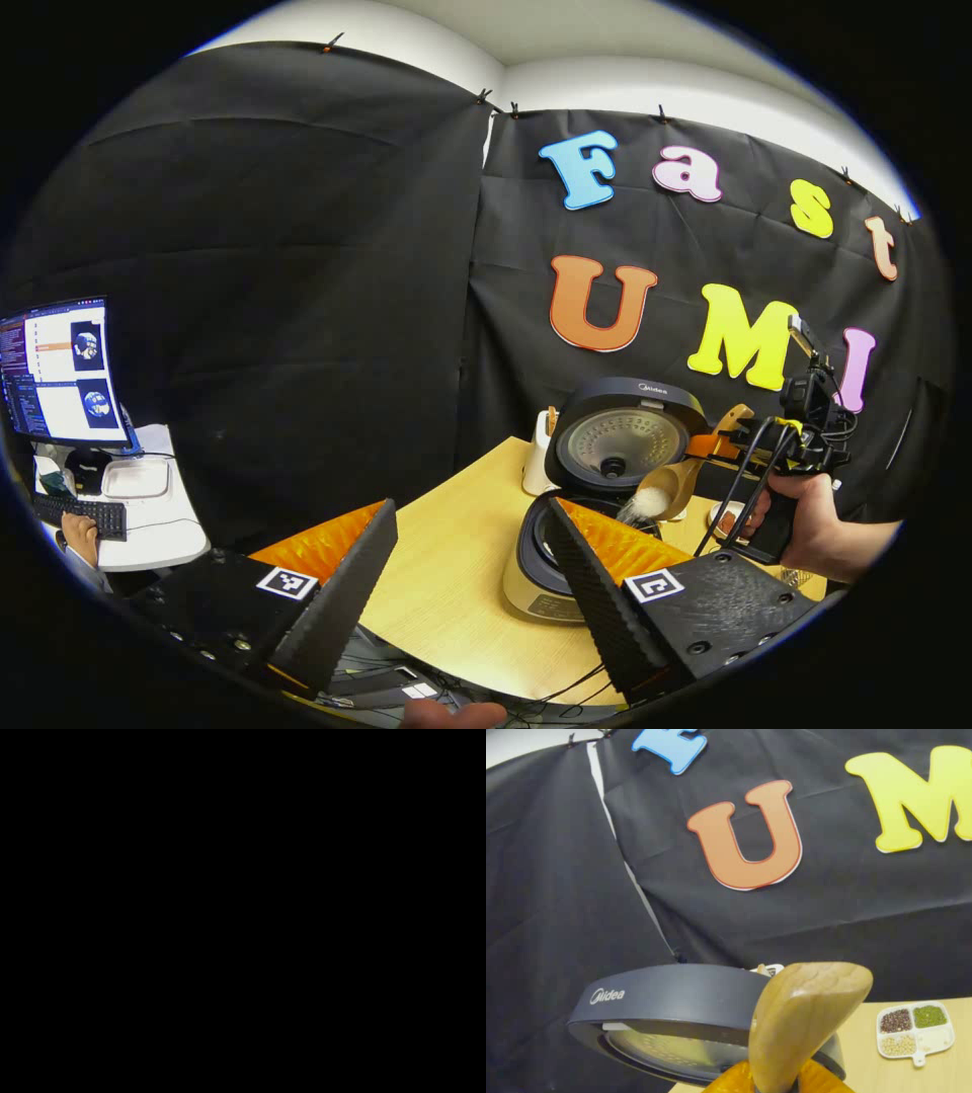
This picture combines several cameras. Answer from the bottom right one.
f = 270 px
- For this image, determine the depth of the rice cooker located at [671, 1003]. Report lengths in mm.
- 115 mm
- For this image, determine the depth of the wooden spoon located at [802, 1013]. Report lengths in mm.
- 75 mm
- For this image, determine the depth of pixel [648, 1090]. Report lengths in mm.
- 948 mm
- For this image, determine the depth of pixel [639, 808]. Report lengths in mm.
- 714 mm
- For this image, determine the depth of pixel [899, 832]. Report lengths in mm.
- 512 mm
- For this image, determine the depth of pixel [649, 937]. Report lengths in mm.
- 821 mm
